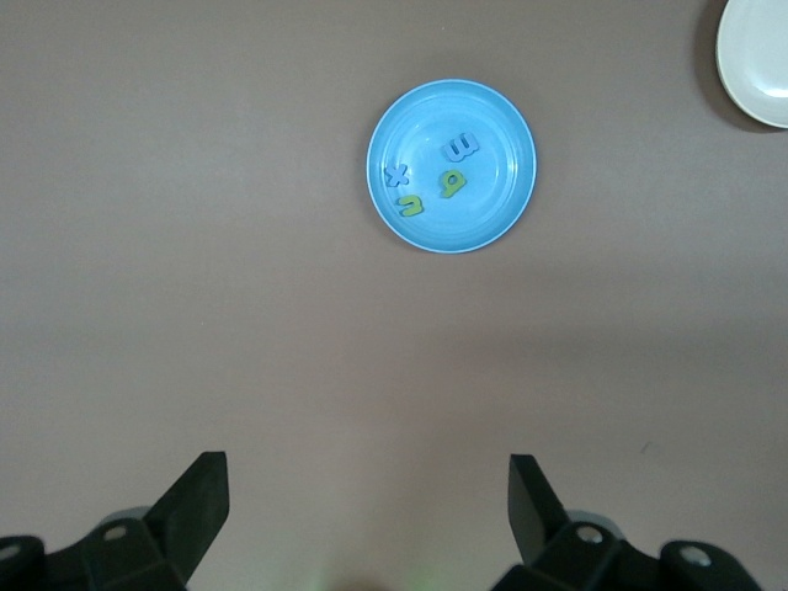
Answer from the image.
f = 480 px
How far does the camera sit from the blue cross-shaped letter at [398, 179] (mm)? No need to be exact. Digits only.
=> 579
From this photo, how wide is the blue plate at [452, 153] (mm)? No need to be exact. Digits only.
=> 199
Quick one: depth of the blue plate at [452, 153] (mm)? No need to be exact. Digits only.
=> 572
What distance separates the blue plate at [452, 153] from the blue cross-shaped letter at [398, 179] (mm)? No need to be exact. Digits only.
=> 72
